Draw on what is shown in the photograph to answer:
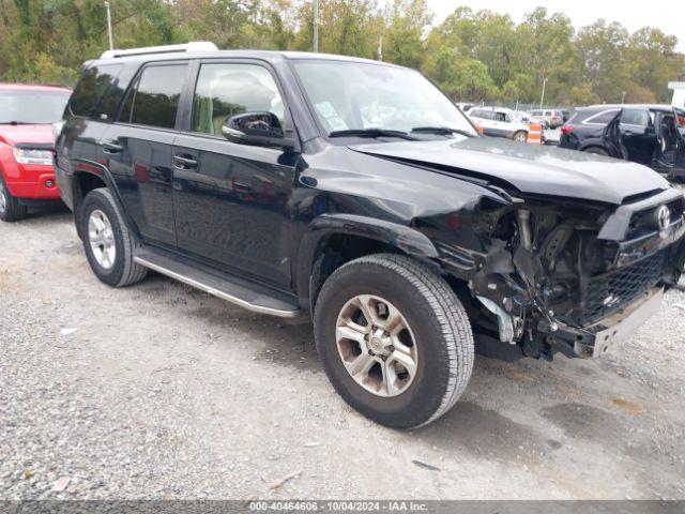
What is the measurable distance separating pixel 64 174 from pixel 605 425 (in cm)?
480

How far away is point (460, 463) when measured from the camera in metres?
2.75

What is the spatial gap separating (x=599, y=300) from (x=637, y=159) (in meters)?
10.3

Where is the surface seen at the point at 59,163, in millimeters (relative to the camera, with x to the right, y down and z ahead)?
(-2633, -871, 5281)

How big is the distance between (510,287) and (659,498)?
1.16 metres

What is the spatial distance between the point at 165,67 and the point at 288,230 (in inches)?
74.5

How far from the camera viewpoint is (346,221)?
9.50ft

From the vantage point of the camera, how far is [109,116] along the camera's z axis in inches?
186

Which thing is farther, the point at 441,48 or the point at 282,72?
the point at 441,48

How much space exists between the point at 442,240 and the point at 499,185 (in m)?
0.37

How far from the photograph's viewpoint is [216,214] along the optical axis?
12.2ft

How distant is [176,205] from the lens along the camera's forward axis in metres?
4.03

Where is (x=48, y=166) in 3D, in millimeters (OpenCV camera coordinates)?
(-3535, -1088, 6832)

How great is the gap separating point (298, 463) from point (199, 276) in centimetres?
167

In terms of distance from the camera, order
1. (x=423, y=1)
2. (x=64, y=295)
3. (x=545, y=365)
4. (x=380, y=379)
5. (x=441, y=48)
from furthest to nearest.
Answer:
1. (x=441, y=48)
2. (x=423, y=1)
3. (x=64, y=295)
4. (x=545, y=365)
5. (x=380, y=379)

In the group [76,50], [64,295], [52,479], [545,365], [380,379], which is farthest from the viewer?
[76,50]

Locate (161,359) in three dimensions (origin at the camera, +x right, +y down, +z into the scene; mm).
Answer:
(-1185, 668, 3709)

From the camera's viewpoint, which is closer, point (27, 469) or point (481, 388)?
point (27, 469)

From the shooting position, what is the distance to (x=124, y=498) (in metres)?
2.44

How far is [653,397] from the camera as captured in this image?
3436 mm

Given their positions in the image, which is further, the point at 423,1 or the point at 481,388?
the point at 423,1

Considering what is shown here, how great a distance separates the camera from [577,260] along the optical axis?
2.75m

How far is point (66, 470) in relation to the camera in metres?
2.60
